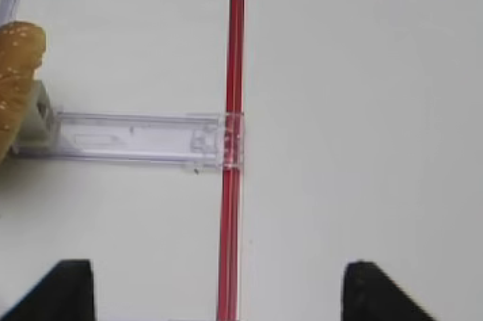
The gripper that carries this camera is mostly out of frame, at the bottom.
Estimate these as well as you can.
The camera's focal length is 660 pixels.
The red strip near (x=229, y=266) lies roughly 247 millimeters from the fingertips.
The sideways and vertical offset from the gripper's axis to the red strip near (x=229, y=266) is 7 millimeters right and 129 millimeters down.
